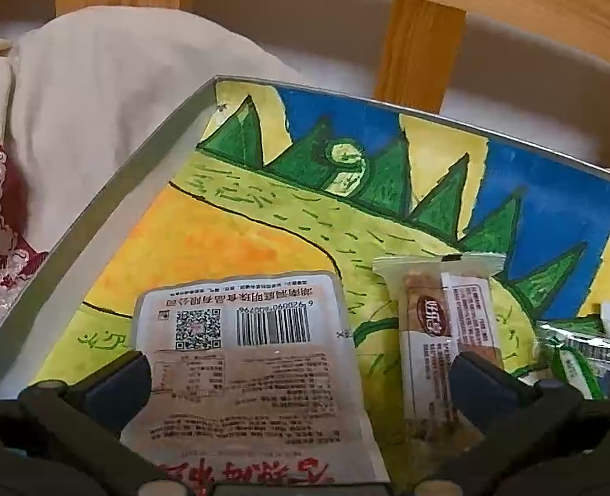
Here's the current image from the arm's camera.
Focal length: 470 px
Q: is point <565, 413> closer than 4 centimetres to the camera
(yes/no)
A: no
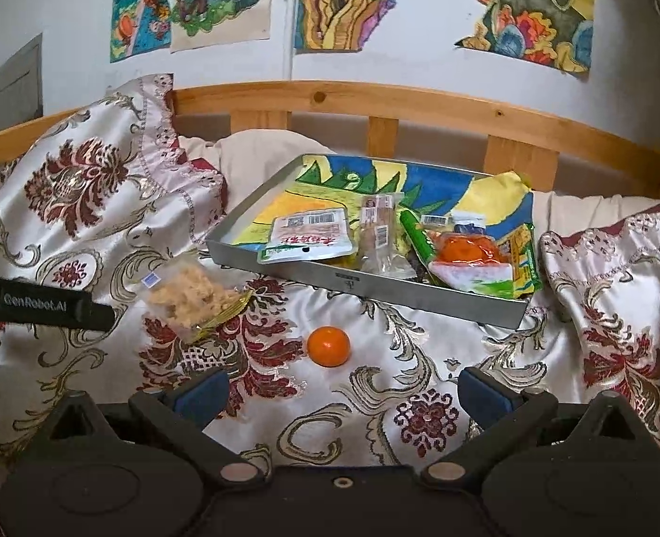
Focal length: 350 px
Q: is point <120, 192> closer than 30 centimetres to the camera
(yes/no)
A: no
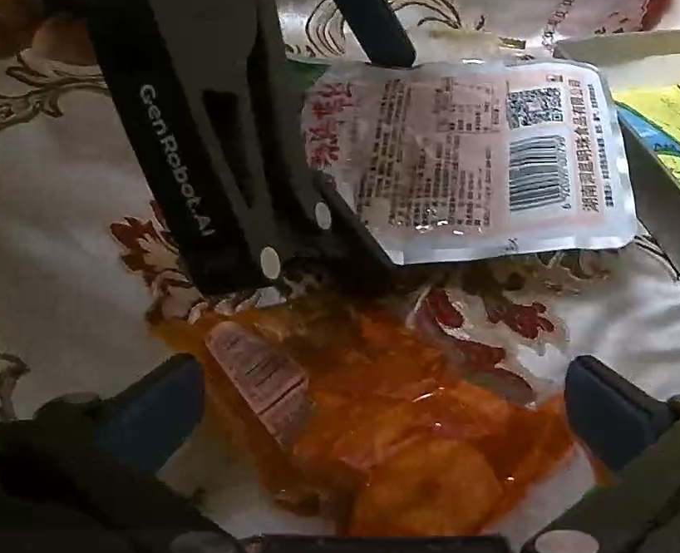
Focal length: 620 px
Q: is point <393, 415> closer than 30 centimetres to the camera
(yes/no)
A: yes
